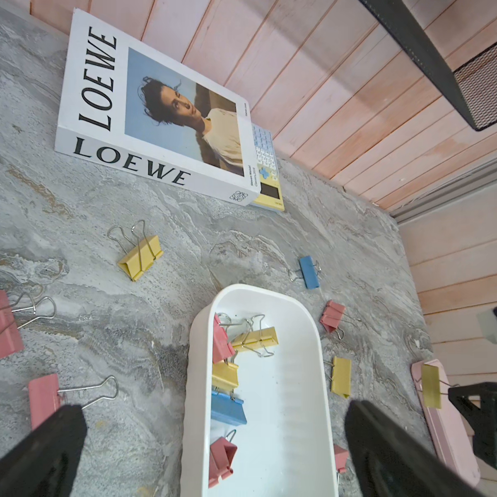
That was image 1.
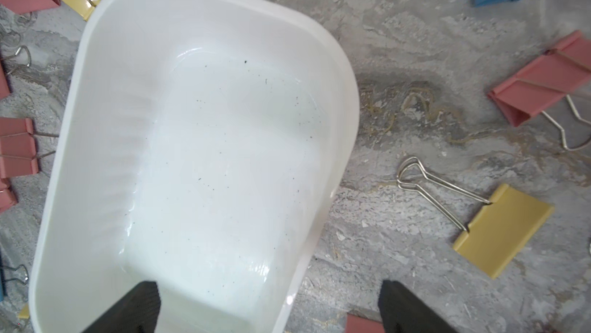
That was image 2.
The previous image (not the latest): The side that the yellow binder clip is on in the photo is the left.
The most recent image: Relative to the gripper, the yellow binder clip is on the right.
